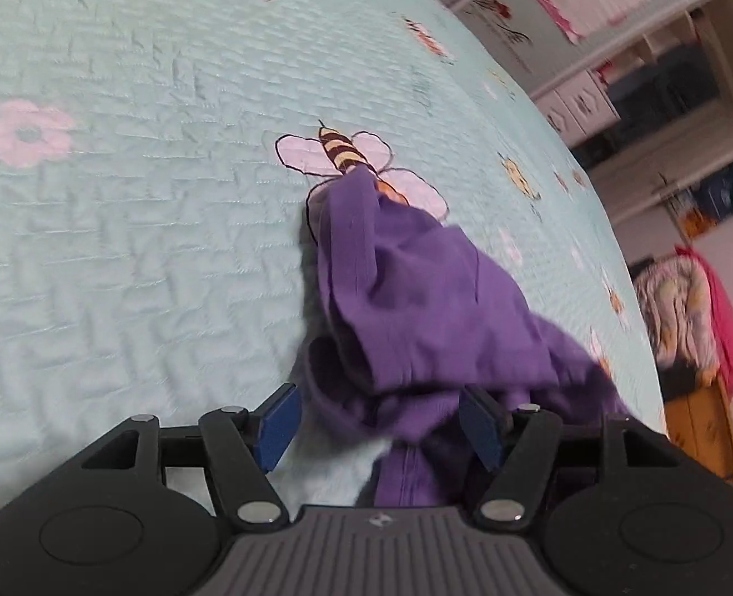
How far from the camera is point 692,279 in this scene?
1.460 meters

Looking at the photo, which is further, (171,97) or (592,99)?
(592,99)

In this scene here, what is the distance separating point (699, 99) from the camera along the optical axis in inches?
92.09

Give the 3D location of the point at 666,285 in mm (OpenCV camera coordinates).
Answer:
(1380, -51, 1536)

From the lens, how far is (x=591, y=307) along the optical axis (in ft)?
2.270

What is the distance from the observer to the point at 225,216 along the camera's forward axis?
0.215 m

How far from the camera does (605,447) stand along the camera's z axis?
0.238 feet

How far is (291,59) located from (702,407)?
1829mm

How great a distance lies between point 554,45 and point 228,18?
2.213 meters

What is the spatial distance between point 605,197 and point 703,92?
57.86 inches

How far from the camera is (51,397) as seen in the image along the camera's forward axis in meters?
0.119

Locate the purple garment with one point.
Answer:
[432,304]

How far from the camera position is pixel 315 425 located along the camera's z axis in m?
0.198

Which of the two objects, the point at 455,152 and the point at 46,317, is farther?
the point at 455,152

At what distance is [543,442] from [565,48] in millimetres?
2453

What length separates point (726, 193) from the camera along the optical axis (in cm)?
197.5

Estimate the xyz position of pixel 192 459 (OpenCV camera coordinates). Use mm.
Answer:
(-41, 38, 86)

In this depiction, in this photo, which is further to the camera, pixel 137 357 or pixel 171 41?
pixel 171 41

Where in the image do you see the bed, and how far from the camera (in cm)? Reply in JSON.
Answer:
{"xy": [110, 226], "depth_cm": 16.3}
